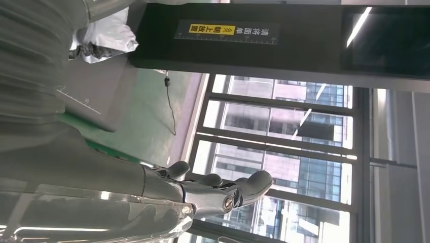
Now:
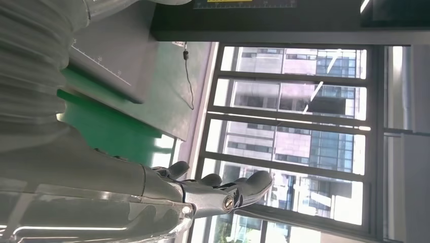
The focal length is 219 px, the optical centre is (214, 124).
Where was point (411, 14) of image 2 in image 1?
[389, 61]
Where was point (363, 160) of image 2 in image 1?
[350, 189]
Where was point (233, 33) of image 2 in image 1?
[216, 66]
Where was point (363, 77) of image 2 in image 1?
[350, 107]
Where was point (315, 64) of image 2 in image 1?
[305, 90]
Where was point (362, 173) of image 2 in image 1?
[349, 202]
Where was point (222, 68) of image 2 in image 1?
[214, 90]
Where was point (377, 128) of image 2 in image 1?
[363, 157]
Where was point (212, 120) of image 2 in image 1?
[200, 141]
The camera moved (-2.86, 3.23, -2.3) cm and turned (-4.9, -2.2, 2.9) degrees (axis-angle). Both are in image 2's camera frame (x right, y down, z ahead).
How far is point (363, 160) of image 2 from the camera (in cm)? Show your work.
Same point in image 1: (350, 189)
Lens distortion: small
With the camera's turn undone = (350, 189) rotated by (4.9, 2.2, -2.9) degrees = (362, 163)
Parallax in y = 163 - 160 = 3 px, too small to triangulate
Depth: about 232.2 cm
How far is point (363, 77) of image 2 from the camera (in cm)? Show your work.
Same point in image 1: (350, 107)
Lens distortion: small
With the camera's turn undone = (350, 107) rotated by (4.9, 2.2, -2.9) degrees = (362, 80)
Parallax in y = 80 - 77 = 3 px, too small to triangulate
Depth: about 253.5 cm
